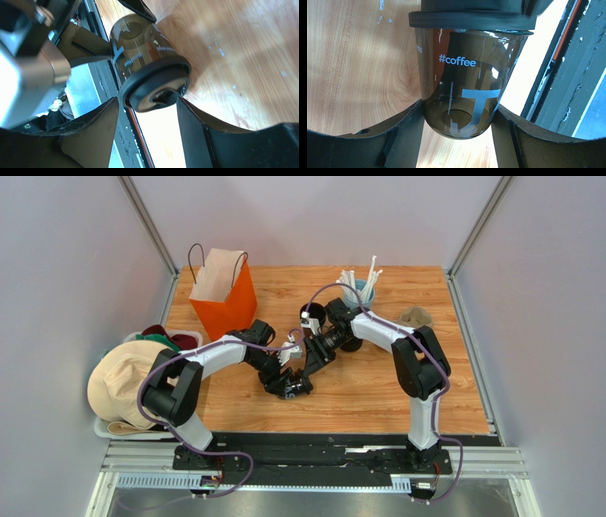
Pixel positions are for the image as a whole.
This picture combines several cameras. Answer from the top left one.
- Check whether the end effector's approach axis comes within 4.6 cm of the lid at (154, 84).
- yes
